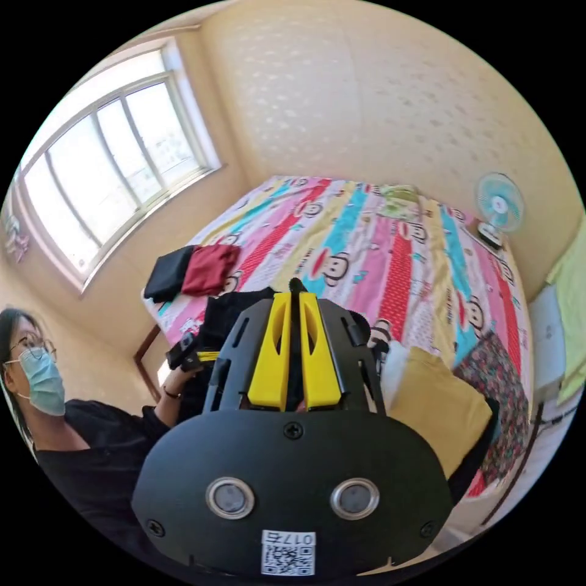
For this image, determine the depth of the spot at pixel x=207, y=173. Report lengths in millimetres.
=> 1439 mm
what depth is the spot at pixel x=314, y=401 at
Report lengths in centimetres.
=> 6.0 cm
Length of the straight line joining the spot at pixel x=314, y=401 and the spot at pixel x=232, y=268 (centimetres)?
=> 92.1 cm
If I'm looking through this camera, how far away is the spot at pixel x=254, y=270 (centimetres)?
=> 84.8 cm
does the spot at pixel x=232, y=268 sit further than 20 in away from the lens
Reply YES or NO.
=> YES
